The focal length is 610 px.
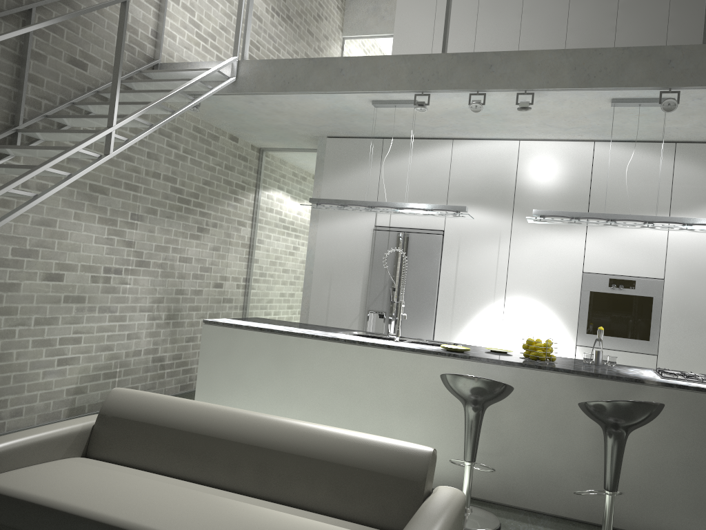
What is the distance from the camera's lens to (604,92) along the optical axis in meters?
4.54

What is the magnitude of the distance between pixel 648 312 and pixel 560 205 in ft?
4.15

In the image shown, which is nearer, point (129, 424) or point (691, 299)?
point (129, 424)

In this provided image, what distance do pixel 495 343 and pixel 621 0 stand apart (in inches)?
196

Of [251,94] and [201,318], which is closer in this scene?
[251,94]

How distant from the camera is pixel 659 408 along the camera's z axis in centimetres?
335

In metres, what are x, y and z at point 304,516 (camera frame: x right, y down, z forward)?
(-0.21, 1.07, 2.61)

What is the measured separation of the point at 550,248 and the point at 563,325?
0.75m

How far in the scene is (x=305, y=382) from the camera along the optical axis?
185 inches

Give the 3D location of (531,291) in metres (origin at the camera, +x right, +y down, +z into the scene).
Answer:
(1.75, 0.26, 5.99)

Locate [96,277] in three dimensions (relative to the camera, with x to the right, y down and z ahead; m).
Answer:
(-2.25, 0.11, 5.38)

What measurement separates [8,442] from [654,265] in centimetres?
526

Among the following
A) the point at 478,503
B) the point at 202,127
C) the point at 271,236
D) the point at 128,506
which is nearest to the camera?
the point at 128,506

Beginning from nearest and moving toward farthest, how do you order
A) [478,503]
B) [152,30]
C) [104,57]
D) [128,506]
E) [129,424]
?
[128,506]
[129,424]
[478,503]
[104,57]
[152,30]

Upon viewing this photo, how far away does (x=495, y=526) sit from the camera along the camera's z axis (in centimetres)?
369

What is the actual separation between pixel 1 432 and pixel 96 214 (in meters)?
1.89

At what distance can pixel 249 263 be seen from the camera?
782cm

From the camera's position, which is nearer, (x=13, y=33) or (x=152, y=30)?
(x=13, y=33)

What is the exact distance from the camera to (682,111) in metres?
4.80

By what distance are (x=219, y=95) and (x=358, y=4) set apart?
5273 mm

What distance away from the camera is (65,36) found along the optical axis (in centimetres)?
484

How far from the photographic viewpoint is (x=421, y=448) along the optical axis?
2.74 meters

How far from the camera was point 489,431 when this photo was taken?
420 centimetres
